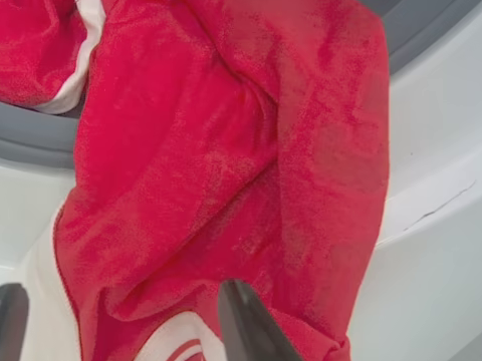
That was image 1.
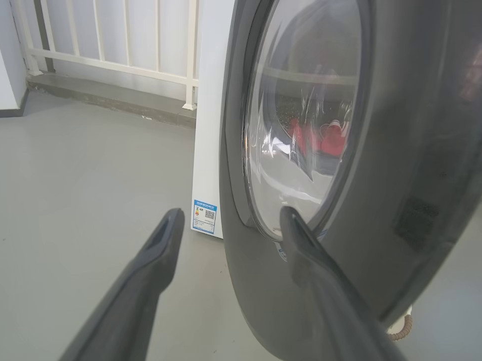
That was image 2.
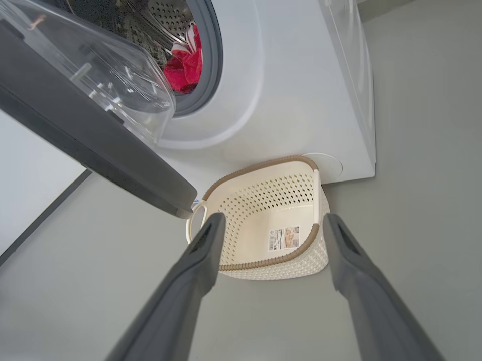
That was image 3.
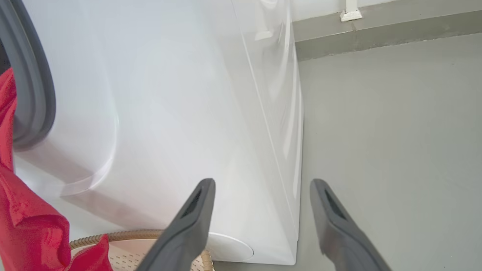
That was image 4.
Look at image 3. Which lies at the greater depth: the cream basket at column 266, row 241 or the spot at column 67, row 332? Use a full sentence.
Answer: Of the cream basket at column 266, row 241 and the spot at column 67, row 332, the one sitting further away is the spot at column 67, row 332.
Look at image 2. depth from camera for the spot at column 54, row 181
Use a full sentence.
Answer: The spot at column 54, row 181 is at a depth of 85.6 cm.
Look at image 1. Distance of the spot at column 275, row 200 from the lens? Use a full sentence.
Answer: The spot at column 275, row 200 is at a depth of 19.2 cm.
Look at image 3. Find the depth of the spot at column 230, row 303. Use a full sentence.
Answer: Along the camera's viewing axis, the spot at column 230, row 303 is 53.9 cm out.
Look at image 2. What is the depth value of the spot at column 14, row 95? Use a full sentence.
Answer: The spot at column 14, row 95 is at a depth of 127.0 cm.
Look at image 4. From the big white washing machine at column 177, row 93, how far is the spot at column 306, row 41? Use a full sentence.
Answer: The distance of the big white washing machine at column 177, row 93 from the spot at column 306, row 41 is about 76.5 cm.
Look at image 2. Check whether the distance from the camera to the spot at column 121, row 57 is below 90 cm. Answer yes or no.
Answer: no
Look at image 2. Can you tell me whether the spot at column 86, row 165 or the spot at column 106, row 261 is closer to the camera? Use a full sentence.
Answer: Looking at the spot at column 86, row 165 and the spot at column 106, row 261, what sits nearer the lens is the spot at column 106, row 261.
